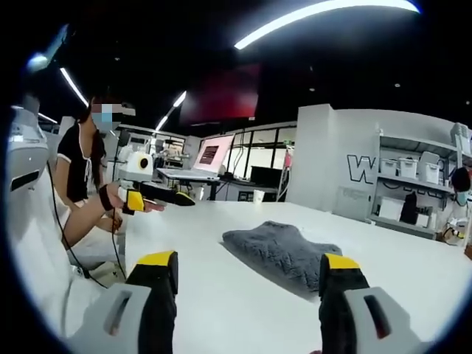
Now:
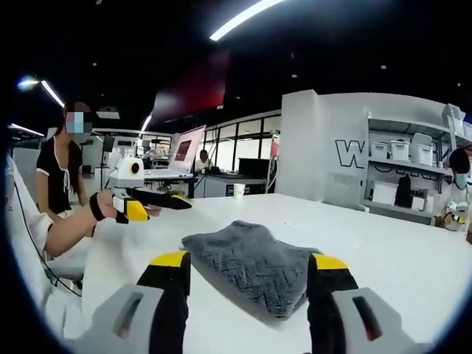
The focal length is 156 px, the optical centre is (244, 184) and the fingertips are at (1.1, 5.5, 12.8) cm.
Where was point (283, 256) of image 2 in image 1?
[312, 248]
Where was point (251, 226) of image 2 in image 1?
[282, 225]
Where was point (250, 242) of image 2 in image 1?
[285, 237]
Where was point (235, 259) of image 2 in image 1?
[279, 248]
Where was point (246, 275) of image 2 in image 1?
[290, 259]
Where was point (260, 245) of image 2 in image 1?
[294, 239]
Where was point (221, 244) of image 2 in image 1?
[260, 238]
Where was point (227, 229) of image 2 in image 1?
[260, 228]
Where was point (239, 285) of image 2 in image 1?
[284, 267]
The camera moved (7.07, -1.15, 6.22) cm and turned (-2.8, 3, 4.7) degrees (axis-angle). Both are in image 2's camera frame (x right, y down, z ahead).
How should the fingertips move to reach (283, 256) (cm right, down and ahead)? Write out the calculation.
In image 1: (312, 248)
Lens distortion: too large to triangulate
Depth ≈ 23.0 cm
Right of the camera ≈ 6.3 cm
Down from the camera ≈ 11.7 cm
From the fingertips = (right, down, depth) - fingertips = (6.3, 11.7, 23.0) - (1.1, 5.5, 12.8) = (5.2, 6.2, 10.2) cm
If I closed now, would that point be between the fingertips? no
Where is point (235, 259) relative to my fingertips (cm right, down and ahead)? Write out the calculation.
In image 1: (279, 248)
Lens distortion: too large to triangulate
Depth ≈ 21.1 cm
Right of the camera ≈ -1.4 cm
Down from the camera ≈ 11.1 cm
From the fingertips = (right, down, depth) - fingertips = (-1.4, 11.1, 21.1) - (1.1, 5.5, 12.8) = (-2.5, 5.6, 8.3) cm
If I closed now, would that point be between the fingertips? no
